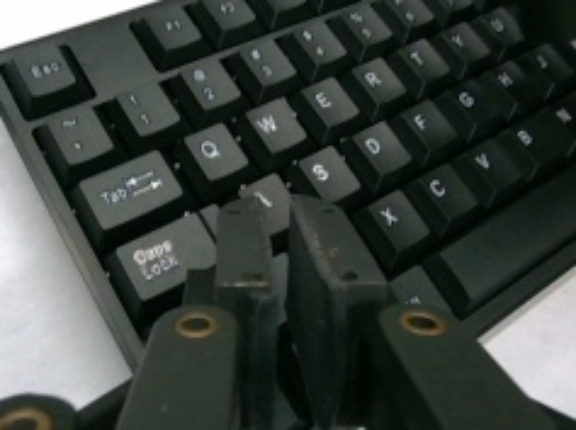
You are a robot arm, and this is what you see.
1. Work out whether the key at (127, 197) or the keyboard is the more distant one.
The keyboard
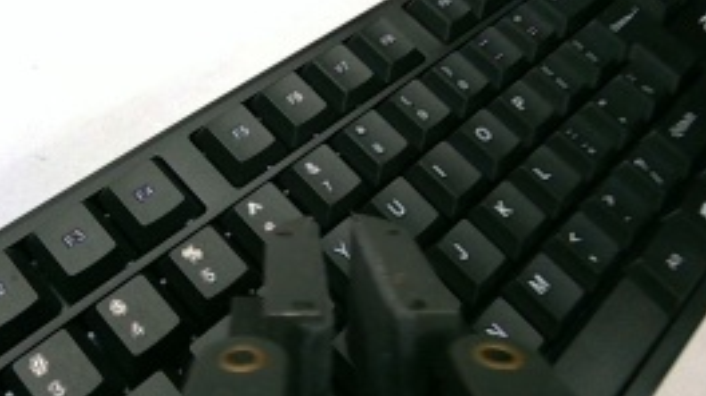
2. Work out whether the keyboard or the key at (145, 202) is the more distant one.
The keyboard
